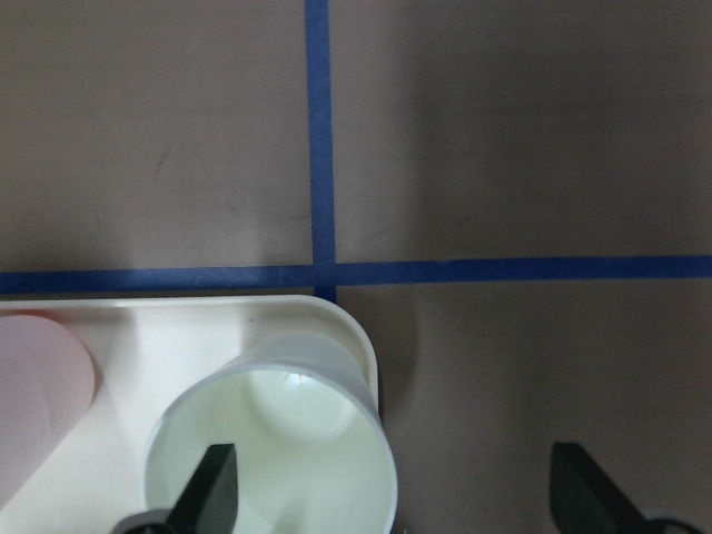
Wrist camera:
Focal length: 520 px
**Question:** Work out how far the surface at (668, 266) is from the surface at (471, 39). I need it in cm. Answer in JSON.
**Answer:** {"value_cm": 13.0}

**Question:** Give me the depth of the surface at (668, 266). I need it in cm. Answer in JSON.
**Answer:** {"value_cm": 22.5}

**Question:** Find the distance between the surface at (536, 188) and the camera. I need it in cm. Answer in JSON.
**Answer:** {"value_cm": 22.2}

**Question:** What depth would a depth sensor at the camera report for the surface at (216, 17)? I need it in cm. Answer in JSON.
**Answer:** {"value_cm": 21.5}

